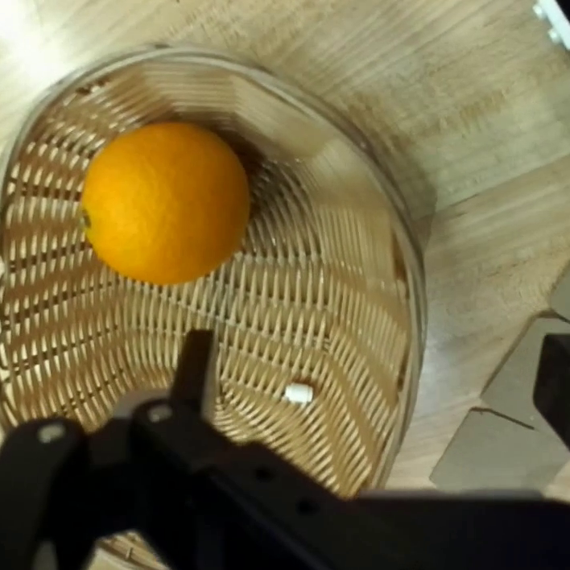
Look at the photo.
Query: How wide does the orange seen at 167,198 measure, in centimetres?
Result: 5.5 centimetres
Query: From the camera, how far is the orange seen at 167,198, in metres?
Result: 0.183 metres
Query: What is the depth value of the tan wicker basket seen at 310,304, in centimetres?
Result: 24.9 centimetres
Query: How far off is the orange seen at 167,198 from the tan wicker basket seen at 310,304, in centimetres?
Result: 8.9 centimetres
